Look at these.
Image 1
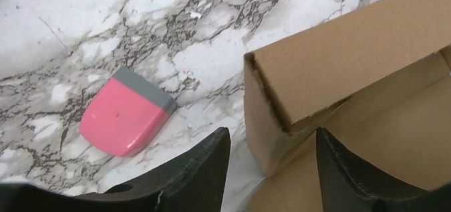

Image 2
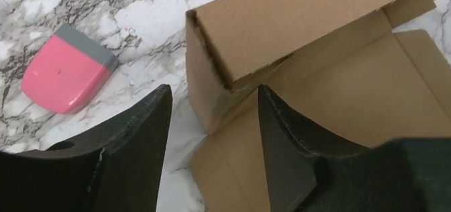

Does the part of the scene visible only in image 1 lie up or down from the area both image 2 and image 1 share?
up
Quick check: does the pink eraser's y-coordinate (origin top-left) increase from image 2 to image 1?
yes
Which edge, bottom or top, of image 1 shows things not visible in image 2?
top
